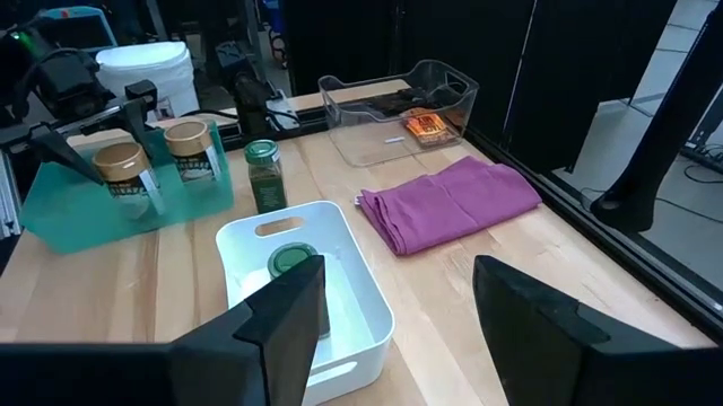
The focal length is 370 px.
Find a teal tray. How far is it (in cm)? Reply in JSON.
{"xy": [71, 214], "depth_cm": 45.2}
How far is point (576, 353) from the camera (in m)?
0.061
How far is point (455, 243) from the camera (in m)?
0.484
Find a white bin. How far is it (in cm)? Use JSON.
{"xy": [156, 61], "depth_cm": 178.1}
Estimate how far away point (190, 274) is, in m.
0.454
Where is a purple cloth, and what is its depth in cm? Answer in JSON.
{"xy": [453, 202], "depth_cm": 52.6}
